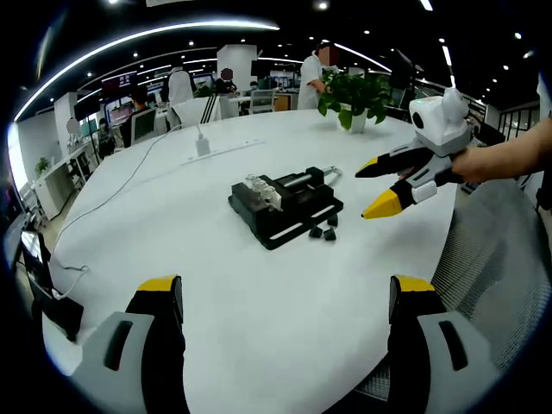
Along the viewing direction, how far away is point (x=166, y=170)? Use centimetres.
around 43.1 centimeters
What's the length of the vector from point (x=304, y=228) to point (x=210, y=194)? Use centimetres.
around 19.2 centimeters
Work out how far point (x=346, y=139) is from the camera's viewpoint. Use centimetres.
around 64.2 centimeters
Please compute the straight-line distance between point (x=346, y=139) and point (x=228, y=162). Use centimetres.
around 44.9 centimeters
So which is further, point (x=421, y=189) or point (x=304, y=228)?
point (x=304, y=228)
